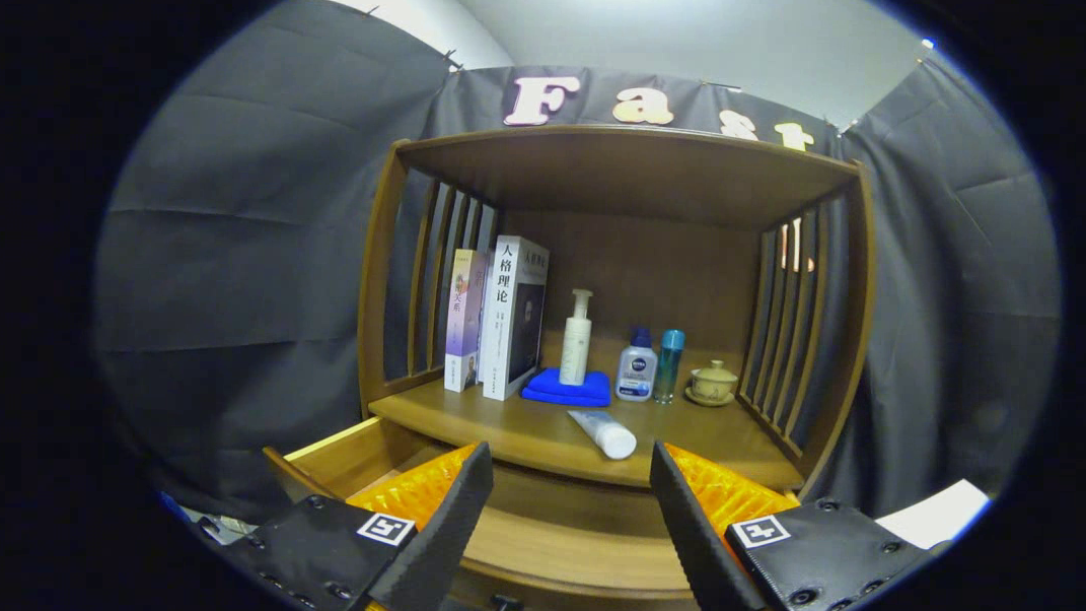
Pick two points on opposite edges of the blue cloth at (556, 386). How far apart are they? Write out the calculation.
Real span: about 13.0 cm
Endpoints: (527, 384), (610, 390)
Span in the image = sqrt((610 - 527)^2 + (390 - 384)^2) = 83 px
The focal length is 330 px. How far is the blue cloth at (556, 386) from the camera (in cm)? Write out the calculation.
Distance = focal length * real span / span in the image = 330 * 13.0 / 83 = 51.7 cm
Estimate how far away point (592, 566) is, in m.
0.253
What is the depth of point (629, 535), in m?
0.312
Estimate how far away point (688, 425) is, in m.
0.435
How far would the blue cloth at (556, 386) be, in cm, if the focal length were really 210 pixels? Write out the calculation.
Distance = focal length * real span / span in the image = 210 * 13.0 / 83 = 32.9 cm
